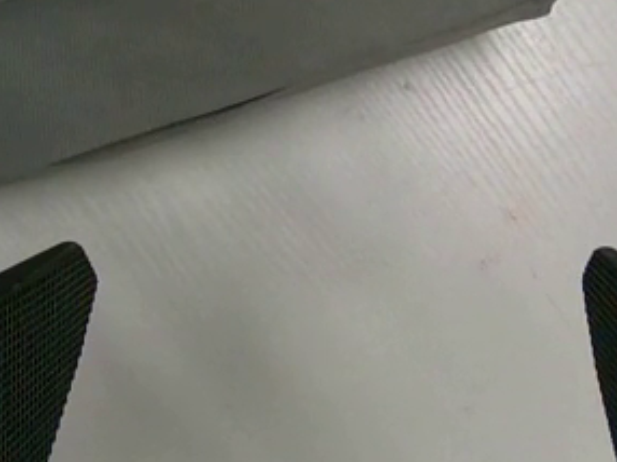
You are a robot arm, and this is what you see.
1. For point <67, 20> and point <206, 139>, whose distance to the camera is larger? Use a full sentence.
Between point <67, 20> and point <206, 139>, the object deeper in the scene is point <206, 139>.
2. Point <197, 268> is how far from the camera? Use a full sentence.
The scene depth at point <197, 268> is 32.5 cm.
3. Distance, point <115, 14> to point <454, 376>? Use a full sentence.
Point <115, 14> and point <454, 376> are 18.5 cm apart.
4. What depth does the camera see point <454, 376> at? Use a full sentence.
Relative to the camera, point <454, 376> sits at a depth of 33.3 cm.
